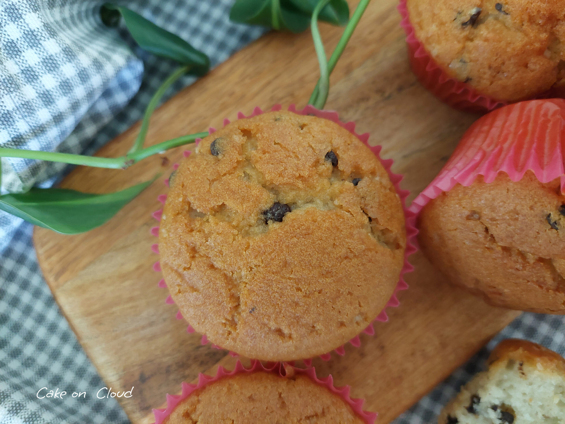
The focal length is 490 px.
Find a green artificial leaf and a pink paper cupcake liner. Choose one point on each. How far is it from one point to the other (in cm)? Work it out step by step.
Green artificial leaf: at (156, 39), depth ≈ 14.7 cm
Pink paper cupcake liner: at (392, 179), depth ≈ 14.2 cm
Offset across the image ≈ 8.2 cm
Depth offset = 14.7 - 14.2 = 0.5 cm
Distance = √(offset across the image² + depth offset²) = √(8.2² + 0.5²) = 8.2 cm
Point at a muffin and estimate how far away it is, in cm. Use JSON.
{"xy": [281, 236], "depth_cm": 11.9}
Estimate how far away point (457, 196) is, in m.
0.124
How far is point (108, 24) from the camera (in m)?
0.162
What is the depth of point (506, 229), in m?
0.119
